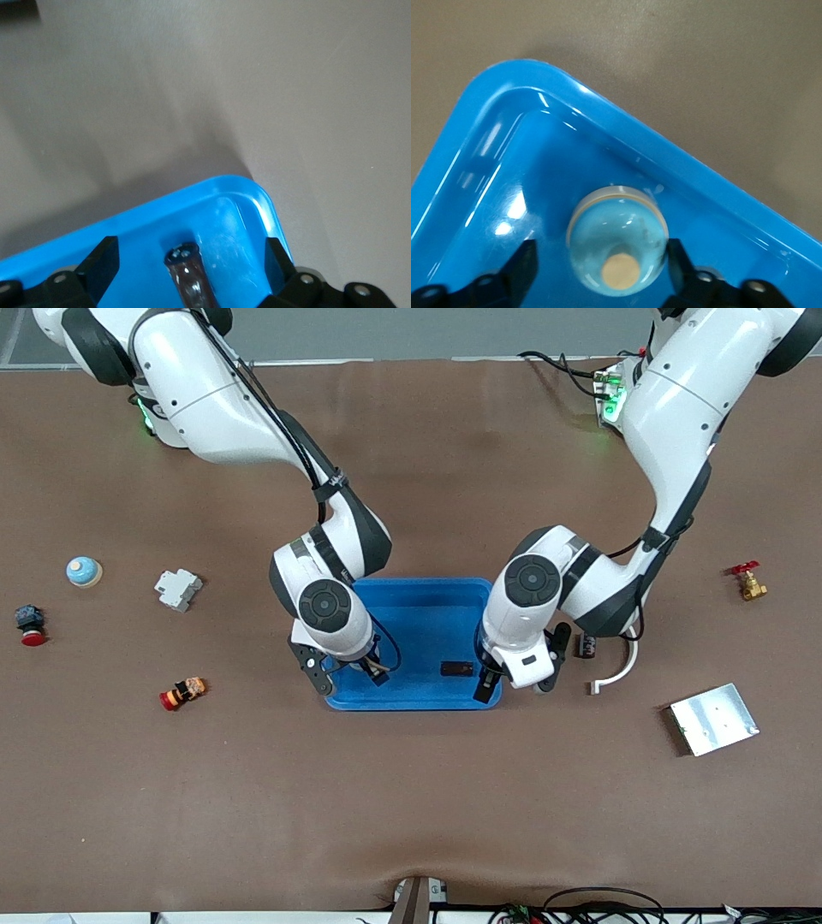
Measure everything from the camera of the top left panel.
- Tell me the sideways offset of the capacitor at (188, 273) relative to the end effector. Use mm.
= 4 left
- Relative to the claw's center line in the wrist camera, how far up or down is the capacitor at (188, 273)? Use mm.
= 28 down
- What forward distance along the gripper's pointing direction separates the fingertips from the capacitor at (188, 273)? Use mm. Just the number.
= 21
